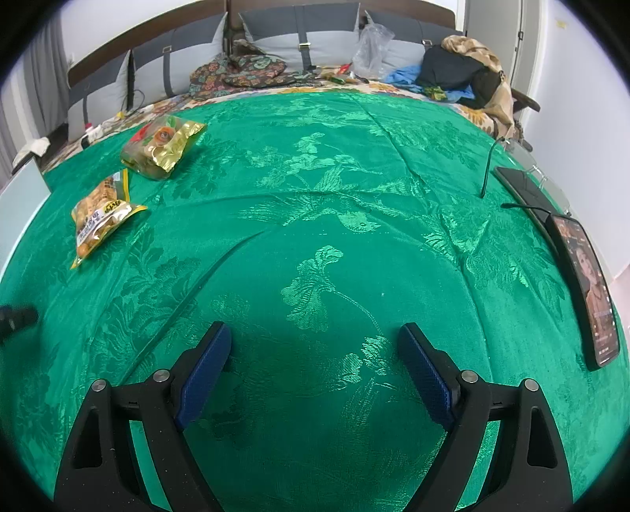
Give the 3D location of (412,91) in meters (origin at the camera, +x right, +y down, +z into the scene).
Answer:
(0.401, -0.680, 0.740)

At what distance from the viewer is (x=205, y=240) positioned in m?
0.154

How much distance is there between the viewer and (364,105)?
33.9 cm

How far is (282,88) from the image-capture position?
682mm

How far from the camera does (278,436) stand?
0.085 metres

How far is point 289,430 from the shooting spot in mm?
87

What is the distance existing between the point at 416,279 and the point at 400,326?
3.3cm

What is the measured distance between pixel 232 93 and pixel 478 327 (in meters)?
0.925

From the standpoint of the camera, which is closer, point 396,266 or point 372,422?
point 372,422

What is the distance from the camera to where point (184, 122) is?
0.655ft

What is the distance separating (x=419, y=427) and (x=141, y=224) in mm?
238

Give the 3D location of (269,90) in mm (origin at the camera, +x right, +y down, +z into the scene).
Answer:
(-142, -573, 666)

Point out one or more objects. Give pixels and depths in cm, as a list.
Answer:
- green cloth (354,177): 19.5 cm

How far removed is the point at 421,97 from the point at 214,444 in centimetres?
102.3

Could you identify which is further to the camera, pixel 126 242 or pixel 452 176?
pixel 452 176

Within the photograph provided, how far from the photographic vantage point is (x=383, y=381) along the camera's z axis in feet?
0.328

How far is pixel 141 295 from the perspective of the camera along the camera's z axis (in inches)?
5.03

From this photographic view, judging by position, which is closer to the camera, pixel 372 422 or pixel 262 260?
pixel 372 422
